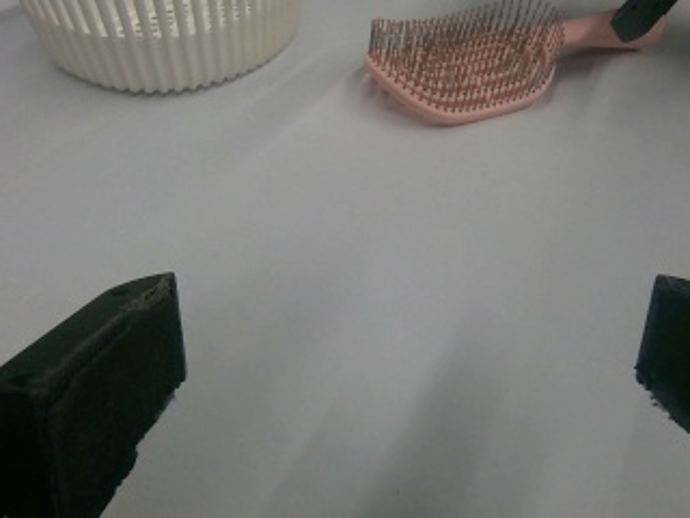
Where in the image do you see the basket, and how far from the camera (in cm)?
x=164, y=42, 22 cm
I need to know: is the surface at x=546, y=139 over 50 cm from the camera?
no
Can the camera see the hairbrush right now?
yes
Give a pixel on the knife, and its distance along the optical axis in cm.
The camera can't see the knife from here.
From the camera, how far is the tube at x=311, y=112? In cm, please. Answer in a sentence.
This photo doesn't show any tube.
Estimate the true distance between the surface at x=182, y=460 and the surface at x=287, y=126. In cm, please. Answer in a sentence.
The direct distance between the surface at x=182, y=460 and the surface at x=287, y=126 works out to 16 cm.
